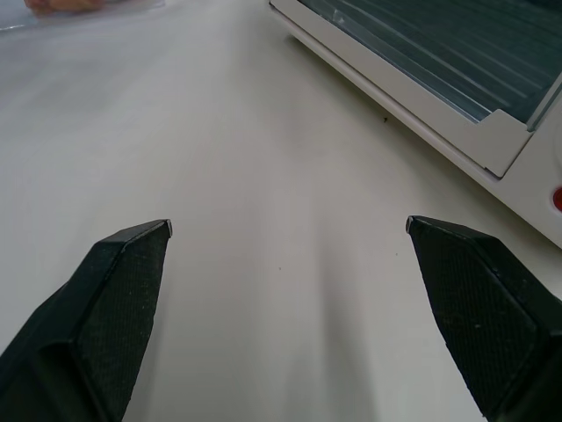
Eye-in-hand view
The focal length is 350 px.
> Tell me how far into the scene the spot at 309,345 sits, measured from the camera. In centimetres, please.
Estimated at 13.7cm.
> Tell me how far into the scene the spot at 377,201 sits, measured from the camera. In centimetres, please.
Estimated at 18.8cm.
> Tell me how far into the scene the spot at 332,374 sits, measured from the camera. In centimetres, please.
Estimated at 13.0cm.
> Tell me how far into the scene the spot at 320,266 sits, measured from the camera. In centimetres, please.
Estimated at 16.1cm.
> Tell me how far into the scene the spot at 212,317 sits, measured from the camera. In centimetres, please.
Estimated at 14.2cm.
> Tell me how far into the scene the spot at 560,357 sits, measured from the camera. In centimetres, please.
Estimated at 5.4cm.
